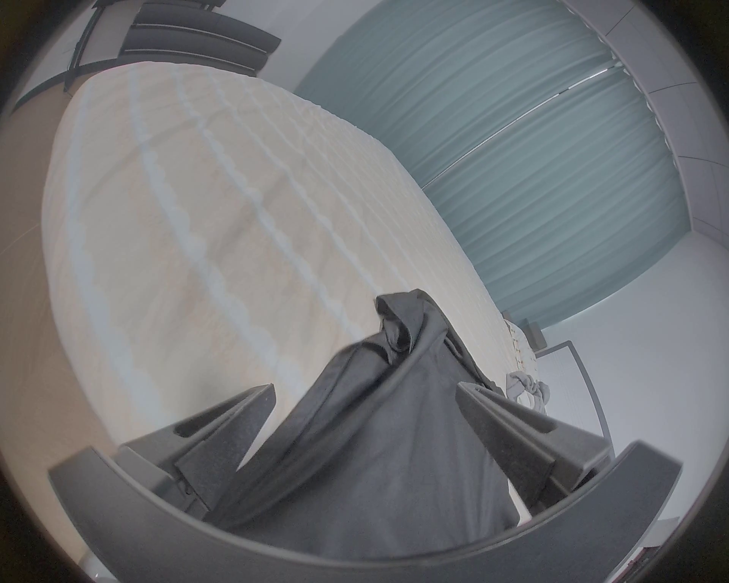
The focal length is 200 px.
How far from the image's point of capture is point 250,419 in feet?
0.23

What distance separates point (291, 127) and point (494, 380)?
793mm

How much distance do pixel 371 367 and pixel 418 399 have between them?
0.248ft

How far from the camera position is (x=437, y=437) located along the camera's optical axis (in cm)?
19.3

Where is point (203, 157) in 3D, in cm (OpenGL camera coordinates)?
(-16.0, 13.3, -13.8)

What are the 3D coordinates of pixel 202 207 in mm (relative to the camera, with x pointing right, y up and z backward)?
(-132, 69, -125)

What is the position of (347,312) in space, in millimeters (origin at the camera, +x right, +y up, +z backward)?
(-16, -22, -196)

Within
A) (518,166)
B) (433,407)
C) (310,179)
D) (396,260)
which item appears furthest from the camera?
(518,166)

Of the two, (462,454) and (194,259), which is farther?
(462,454)

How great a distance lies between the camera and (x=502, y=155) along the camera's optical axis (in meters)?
1.07

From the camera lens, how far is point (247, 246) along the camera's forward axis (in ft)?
0.48

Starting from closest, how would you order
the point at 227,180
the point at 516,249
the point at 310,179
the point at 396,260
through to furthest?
the point at 227,180 < the point at 310,179 < the point at 396,260 < the point at 516,249

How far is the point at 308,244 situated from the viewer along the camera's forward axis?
0.651 feet

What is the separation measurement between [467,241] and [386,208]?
4.393ft

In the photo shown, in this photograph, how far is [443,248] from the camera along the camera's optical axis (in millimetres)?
696

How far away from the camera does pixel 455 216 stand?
4.714 ft

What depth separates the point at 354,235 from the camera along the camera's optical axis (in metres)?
0.27

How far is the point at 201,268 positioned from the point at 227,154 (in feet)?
0.49

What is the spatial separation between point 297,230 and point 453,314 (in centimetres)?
38.1

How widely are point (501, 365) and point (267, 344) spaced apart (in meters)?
0.81

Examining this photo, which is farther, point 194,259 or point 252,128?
point 252,128

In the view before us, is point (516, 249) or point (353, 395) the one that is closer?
point (353, 395)

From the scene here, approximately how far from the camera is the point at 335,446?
117 millimetres
